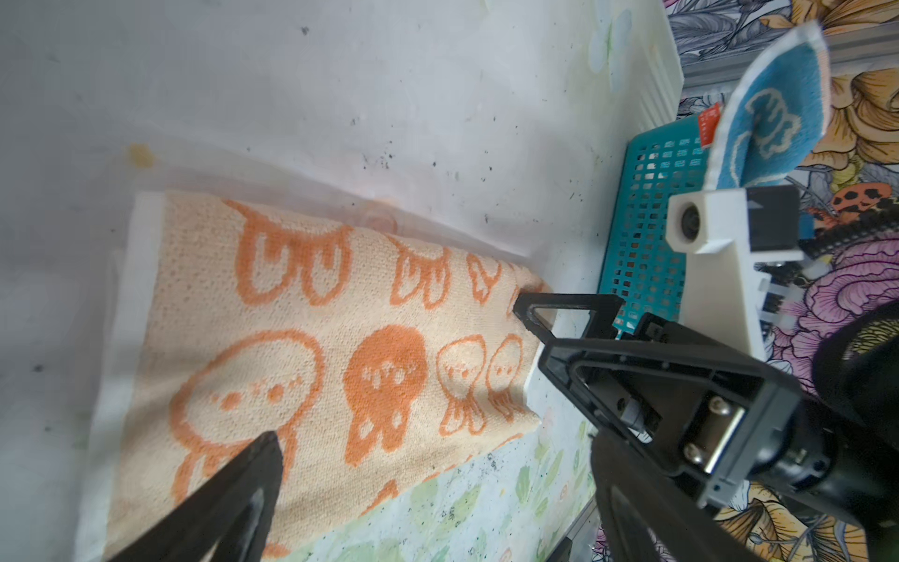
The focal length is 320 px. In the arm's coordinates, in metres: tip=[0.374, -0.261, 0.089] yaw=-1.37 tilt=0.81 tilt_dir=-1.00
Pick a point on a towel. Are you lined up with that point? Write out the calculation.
Towel: pixel (335, 334)
Where the gripper would land if lowered vertically: (335, 375)
Gap right in the picture ≈ 0.001 m
Gap up in the picture ≈ 0.018 m
Picture right, in the arm's axes = (cos(yaw), sin(yaw)) = (cos(-1.37), sin(-1.37)) = (0.199, -0.980)
Picture up, in the arm's axes = (-sin(yaw), cos(yaw)) = (0.980, 0.199)
Move = gap right × picture right + gap up × picture up = 0.001 × (0.199, -0.980) + 0.018 × (0.980, 0.199) = (0.018, 0.003) m
New position = tip + move = (0.374, -0.261) + (0.018, 0.003) = (0.392, -0.258) m
Distance to move = √(0.018² + 0.003²) = 0.018 m
Lined up (within 0.02 m)? 0.018 < 0.02, so yes
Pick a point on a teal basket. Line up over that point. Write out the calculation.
Teal basket: pixel (644, 268)
Where the gripper would land if lowered vertically: (335, 375)
Gap right in the picture ≈ 0.354 m
Gap up in the picture ≈ 0.000 m
Picture right, in the arm's axes = (cos(yaw), sin(yaw)) = (cos(-1.37), sin(-1.37)) = (0.199, -0.980)
Picture up, in the arm's axes = (-sin(yaw), cos(yaw)) = (0.980, 0.199)
Move = gap right × picture right + gap up × picture up = 0.354 × (0.199, -0.980) + 0.000 × (0.980, 0.199) = (0.070, -0.347) m
New position = tip + move = (0.374, -0.261) + (0.070, -0.347) = (0.444, -0.608) m
Distance to move = √(0.070² + (-0.347)²) = 0.354 m
Already lined up (within 0.02 m)? 0.354 ≥ 0.02, so no
